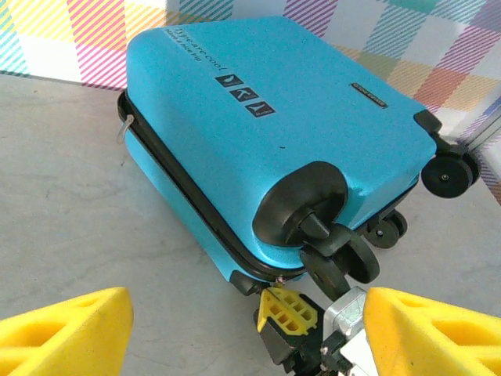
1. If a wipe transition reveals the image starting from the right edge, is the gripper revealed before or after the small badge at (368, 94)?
after
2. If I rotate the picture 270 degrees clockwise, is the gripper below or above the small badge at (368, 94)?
below
